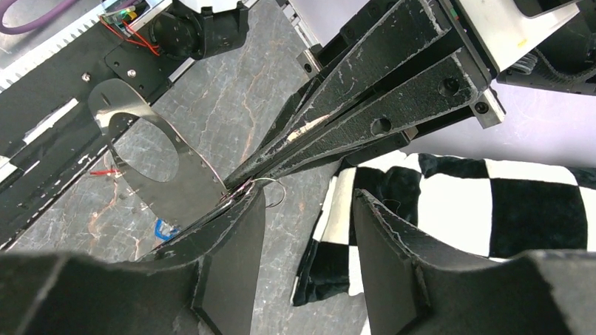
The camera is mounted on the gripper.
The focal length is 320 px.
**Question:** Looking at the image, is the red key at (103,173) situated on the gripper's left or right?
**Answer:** For the red key at (103,173), it's left.

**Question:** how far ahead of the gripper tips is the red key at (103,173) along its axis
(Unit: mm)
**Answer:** Around 166 mm forward.

